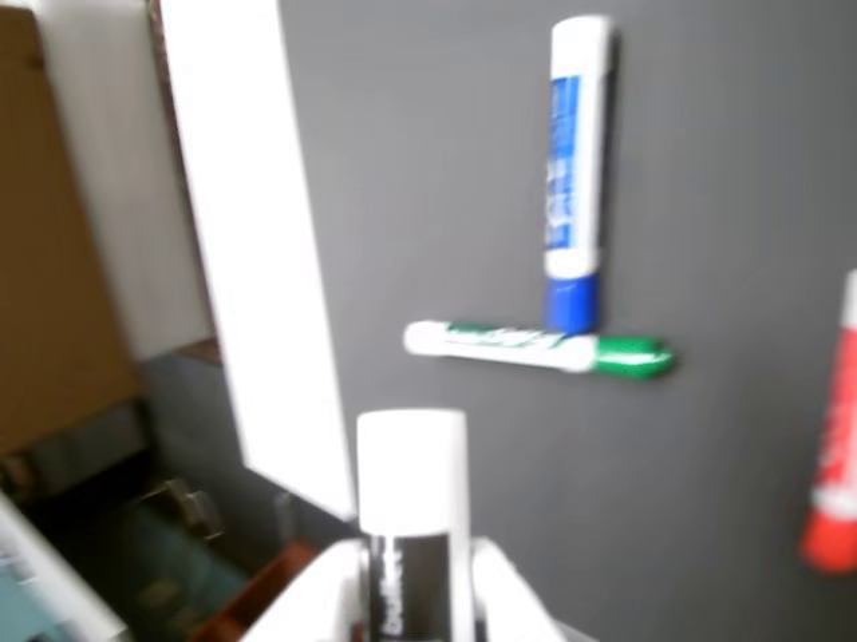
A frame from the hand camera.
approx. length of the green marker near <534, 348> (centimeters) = 15
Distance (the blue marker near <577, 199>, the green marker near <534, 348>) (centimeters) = 7
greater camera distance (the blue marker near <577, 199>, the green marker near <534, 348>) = green marker
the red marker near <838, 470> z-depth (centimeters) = 16
